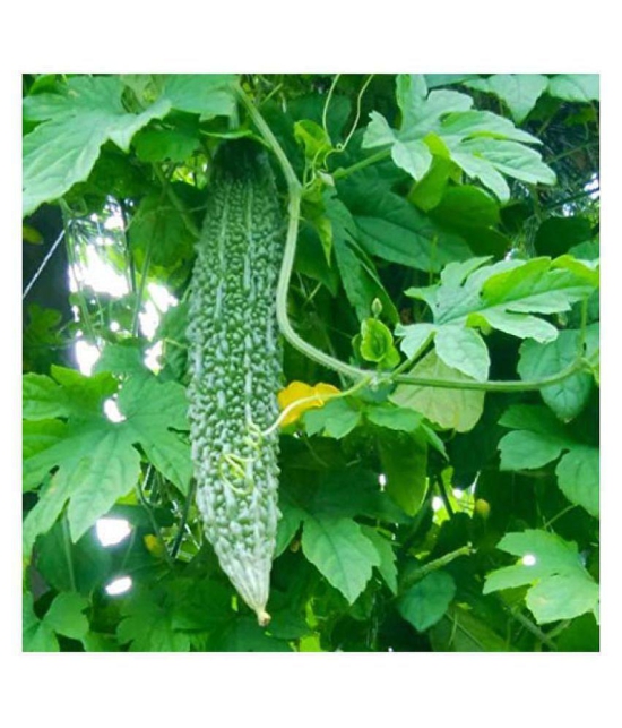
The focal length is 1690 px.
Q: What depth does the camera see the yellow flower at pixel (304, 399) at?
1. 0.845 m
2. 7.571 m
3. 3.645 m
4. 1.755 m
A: 1. 0.845 m
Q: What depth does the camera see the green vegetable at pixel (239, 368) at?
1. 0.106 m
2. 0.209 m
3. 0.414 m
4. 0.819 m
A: 4. 0.819 m
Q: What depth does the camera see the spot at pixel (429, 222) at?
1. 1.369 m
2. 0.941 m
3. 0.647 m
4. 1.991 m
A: 2. 0.941 m
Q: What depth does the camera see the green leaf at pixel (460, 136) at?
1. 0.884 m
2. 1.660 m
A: 1. 0.884 m
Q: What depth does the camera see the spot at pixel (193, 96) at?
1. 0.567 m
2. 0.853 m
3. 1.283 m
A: 2. 0.853 m
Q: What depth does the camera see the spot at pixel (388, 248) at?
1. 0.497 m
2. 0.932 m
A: 2. 0.932 m
